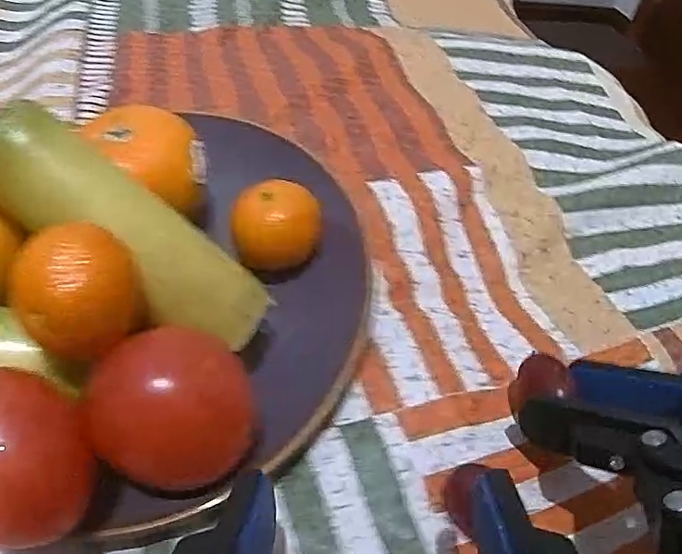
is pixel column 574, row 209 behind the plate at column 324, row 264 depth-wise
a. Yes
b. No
a
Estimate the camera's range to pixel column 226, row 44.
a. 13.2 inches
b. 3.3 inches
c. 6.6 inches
a
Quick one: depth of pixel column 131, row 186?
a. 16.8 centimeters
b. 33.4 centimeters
a
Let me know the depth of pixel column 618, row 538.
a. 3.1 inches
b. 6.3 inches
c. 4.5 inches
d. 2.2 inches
b
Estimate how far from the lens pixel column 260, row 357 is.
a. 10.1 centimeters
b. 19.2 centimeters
b
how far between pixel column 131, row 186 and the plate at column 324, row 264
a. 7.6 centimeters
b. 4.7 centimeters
a
